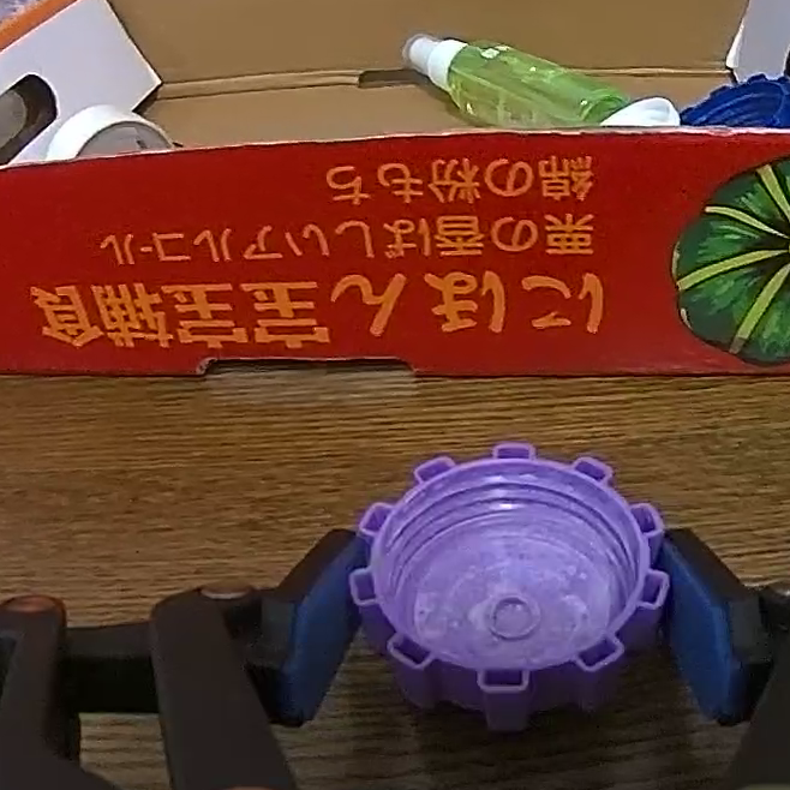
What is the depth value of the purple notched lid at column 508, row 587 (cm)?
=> approx. 15 centimetres
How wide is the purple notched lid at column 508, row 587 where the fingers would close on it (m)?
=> approx. 0.05 metres
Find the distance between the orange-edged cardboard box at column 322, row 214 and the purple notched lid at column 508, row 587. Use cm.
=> approx. 10 centimetres
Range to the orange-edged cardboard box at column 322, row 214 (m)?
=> approx. 0.20 metres
